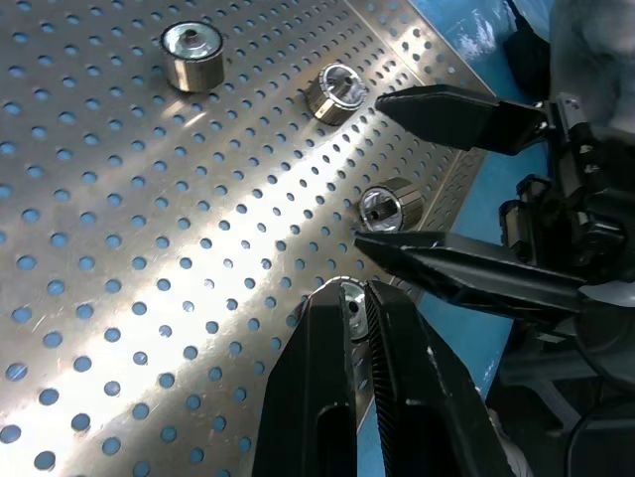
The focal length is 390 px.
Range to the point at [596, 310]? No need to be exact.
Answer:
12 centimetres
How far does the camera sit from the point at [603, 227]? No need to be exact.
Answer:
12 centimetres
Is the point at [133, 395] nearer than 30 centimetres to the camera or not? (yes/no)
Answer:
yes
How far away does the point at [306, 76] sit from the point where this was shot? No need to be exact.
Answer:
28 centimetres
